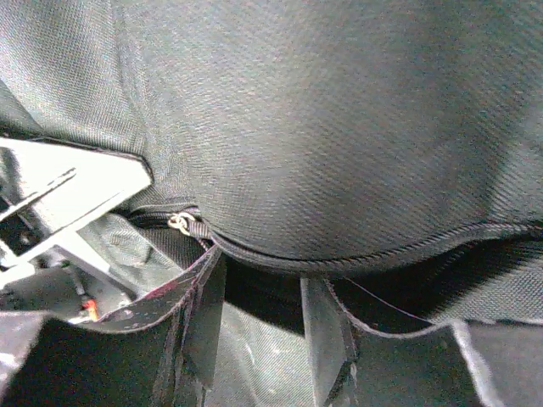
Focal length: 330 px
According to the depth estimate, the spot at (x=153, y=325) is sixty-five millimetres from the camera.
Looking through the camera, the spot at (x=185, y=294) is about eighty-eight millimetres away.
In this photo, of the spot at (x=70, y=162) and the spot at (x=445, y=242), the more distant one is the spot at (x=70, y=162).
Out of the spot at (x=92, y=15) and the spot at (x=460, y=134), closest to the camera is the spot at (x=460, y=134).
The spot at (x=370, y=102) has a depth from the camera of seventy-five millimetres.
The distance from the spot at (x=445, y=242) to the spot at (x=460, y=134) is twenty-nine millimetres.
